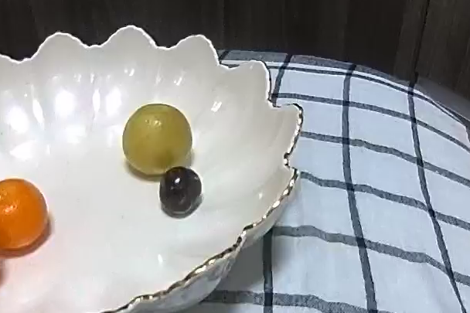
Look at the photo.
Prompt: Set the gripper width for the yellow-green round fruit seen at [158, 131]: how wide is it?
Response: Around 0.046 m

